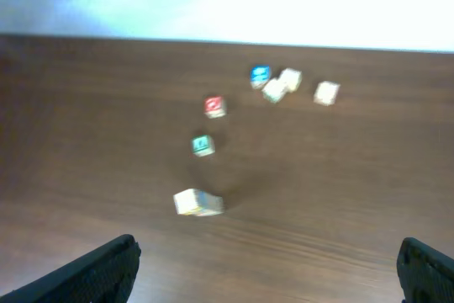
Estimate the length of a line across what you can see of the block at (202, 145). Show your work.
Real size ~ 4.1 cm
Edges: (192, 148), (213, 143)
Apparent size = sqrt((213 - 192)**2 + (148 - 143)**2) = 22 px
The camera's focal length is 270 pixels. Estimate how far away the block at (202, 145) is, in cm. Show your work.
Depth = focal length * real size / apparent size = 270 * 4.1 / 22 = 50.3 cm
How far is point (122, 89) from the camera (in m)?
0.638
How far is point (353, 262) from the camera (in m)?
0.458
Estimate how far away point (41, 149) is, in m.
0.625
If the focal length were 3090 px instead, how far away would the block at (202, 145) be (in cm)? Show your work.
Depth = focal length * real size / apparent size = 3090 * 4.1 / 22 = 575.9 cm
